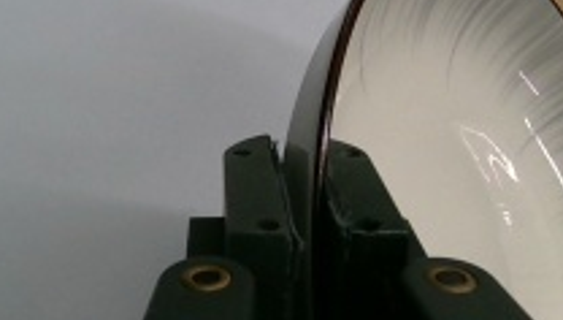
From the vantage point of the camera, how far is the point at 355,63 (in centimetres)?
15.8

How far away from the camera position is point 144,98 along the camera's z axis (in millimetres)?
218

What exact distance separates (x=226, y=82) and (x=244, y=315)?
0.632ft

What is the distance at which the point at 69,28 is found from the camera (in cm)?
21.4

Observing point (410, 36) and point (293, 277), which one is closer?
point (293, 277)

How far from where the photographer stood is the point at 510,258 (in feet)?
0.63

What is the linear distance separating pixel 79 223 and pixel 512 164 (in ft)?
0.46

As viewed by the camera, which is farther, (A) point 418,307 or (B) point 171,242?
(B) point 171,242

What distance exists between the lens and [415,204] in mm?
176

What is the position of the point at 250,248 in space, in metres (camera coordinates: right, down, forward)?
(-0.004, 0.012, 0.078)

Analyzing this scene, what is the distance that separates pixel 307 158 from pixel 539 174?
0.424 feet

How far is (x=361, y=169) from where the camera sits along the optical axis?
9.7 centimetres

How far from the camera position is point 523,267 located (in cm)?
19.3

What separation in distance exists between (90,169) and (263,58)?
0.11 meters

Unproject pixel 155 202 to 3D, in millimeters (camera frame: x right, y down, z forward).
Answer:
(-44, 15, 199)

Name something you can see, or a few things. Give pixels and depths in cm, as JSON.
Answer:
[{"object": "plate", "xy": [485, 166], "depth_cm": 19.2}]

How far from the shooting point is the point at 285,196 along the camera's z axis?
9.1 centimetres

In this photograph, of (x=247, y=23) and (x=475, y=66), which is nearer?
(x=475, y=66)
